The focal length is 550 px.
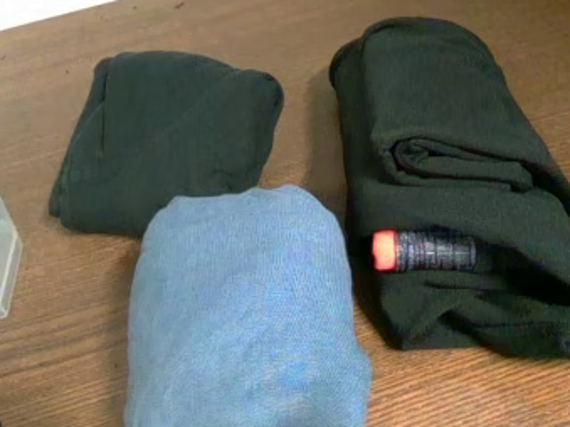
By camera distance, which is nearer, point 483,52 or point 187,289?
point 187,289

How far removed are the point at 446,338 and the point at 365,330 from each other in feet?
0.121

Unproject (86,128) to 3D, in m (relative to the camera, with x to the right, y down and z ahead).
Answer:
(-0.113, -0.048, 0.309)

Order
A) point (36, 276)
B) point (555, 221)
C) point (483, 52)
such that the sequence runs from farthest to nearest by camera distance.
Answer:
1. point (483, 52)
2. point (36, 276)
3. point (555, 221)

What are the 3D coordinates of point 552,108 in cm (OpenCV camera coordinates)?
(17.8, -7.0, 37.4)

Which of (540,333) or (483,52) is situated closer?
(540,333)

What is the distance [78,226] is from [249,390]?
0.601 ft

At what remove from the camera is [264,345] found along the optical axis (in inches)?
7.32

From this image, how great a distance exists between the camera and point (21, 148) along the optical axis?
394mm

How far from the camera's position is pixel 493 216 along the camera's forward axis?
244 mm

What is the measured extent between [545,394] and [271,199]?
5.63 inches

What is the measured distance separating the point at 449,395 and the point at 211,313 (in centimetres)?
11.3

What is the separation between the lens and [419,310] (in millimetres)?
242

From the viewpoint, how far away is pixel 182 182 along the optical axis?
0.959ft

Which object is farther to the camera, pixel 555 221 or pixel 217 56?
pixel 217 56

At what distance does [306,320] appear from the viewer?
0.192 m

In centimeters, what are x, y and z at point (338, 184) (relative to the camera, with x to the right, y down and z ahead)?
(3.3, -1.8, 33.6)

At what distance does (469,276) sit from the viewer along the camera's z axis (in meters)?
0.244

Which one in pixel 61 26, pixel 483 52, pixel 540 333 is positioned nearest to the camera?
pixel 540 333

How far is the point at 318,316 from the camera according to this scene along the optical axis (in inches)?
7.65

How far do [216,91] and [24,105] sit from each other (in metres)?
0.214

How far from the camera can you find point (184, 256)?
217mm

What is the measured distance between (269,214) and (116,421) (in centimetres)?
11.6
